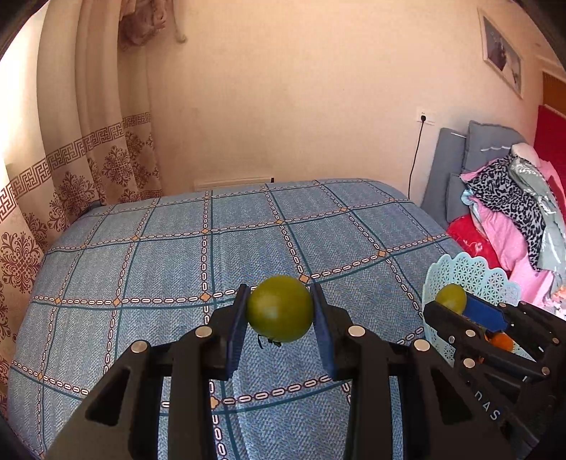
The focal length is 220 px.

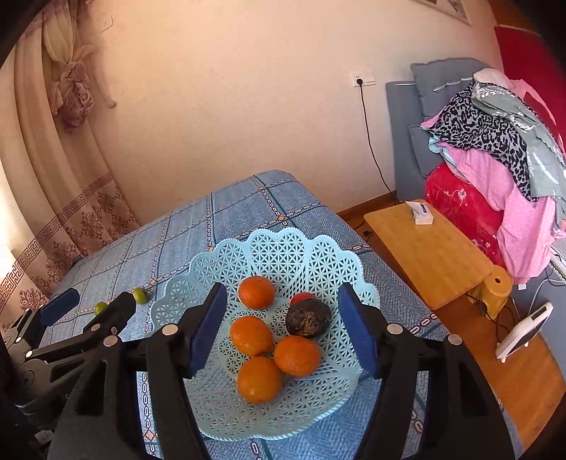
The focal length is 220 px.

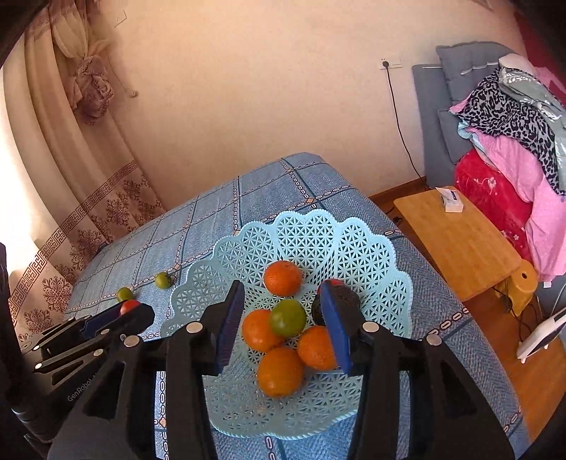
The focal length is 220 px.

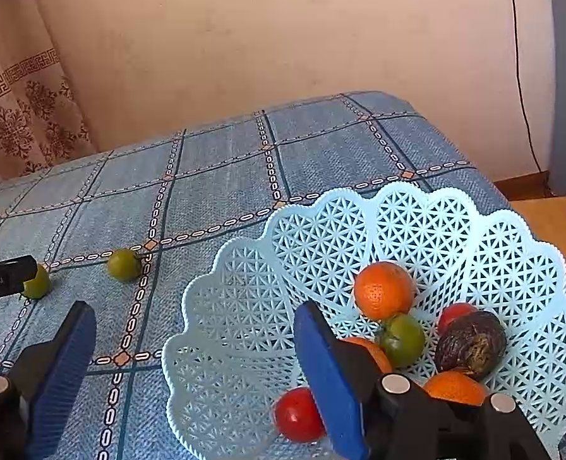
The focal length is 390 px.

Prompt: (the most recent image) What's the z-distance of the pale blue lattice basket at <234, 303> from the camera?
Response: 9.0in

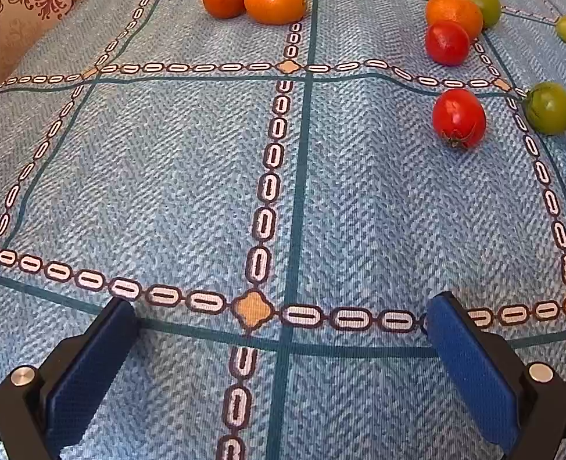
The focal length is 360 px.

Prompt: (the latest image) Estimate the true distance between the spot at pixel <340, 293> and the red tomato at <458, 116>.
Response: 3.6in

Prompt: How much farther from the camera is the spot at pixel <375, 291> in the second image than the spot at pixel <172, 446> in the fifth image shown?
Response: 2.3in

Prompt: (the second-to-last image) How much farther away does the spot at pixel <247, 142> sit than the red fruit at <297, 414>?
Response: 12.5in

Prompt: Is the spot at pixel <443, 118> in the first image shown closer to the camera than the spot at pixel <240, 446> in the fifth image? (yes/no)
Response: no

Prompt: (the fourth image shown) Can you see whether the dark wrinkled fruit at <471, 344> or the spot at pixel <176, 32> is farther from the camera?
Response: the spot at pixel <176, 32>

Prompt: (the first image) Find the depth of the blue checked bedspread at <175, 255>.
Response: 11.7in

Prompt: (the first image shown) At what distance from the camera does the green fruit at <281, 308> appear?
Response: 3.8in

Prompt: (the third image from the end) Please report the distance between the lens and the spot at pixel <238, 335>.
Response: 8.1in

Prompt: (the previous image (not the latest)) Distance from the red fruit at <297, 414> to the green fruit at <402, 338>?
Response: 2.6in

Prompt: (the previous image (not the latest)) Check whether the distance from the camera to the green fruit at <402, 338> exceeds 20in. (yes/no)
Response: no

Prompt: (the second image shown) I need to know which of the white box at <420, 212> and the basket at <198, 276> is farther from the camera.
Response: the white box

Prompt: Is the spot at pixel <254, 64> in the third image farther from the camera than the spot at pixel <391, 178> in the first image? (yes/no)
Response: no

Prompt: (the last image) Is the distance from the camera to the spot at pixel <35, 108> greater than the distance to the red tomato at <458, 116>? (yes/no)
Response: yes

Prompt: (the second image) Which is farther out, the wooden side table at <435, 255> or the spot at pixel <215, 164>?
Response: the spot at pixel <215, 164>

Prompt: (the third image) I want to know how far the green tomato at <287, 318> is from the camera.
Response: 6.1in

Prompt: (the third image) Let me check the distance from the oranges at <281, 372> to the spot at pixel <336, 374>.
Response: 1.7in

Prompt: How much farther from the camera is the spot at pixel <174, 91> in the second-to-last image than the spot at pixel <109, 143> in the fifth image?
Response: 38.4in

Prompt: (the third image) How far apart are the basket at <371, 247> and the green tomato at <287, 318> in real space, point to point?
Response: 3.7in

